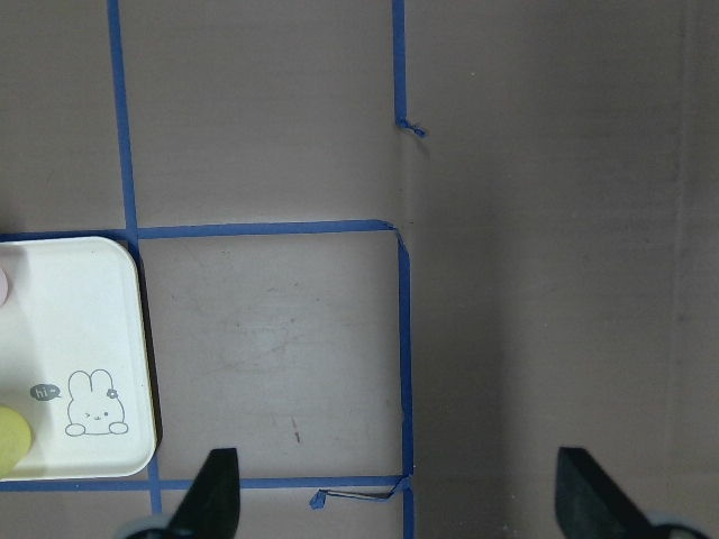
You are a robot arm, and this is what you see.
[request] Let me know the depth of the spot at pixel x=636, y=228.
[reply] The camera is 45.3 centimeters from the spot at pixel x=636, y=228.
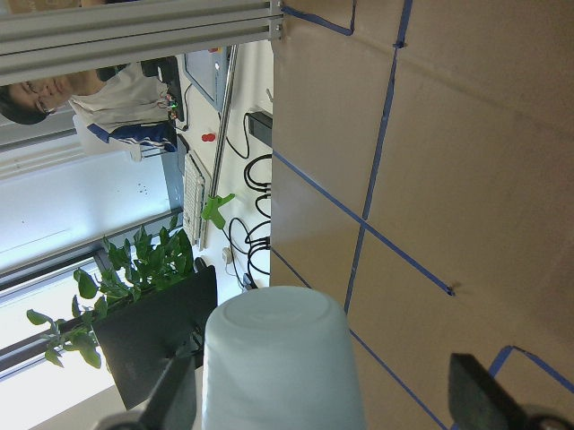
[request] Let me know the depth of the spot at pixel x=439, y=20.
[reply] The camera is 40.3 centimeters from the spot at pixel x=439, y=20.
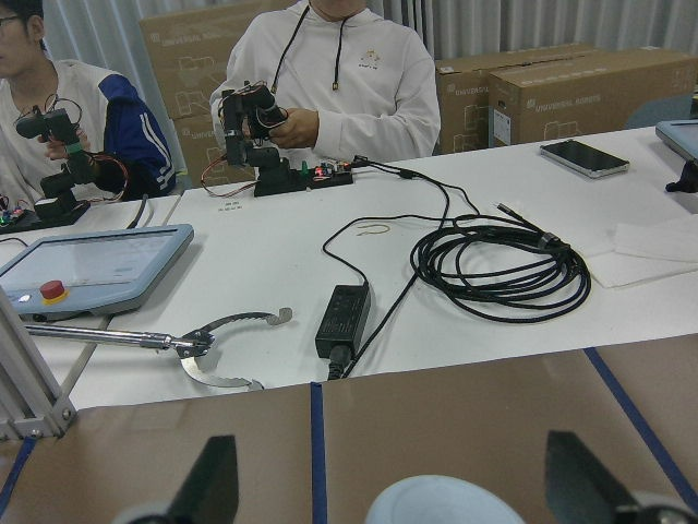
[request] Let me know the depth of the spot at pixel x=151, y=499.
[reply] The camera is 36.6 centimeters from the spot at pixel x=151, y=499.
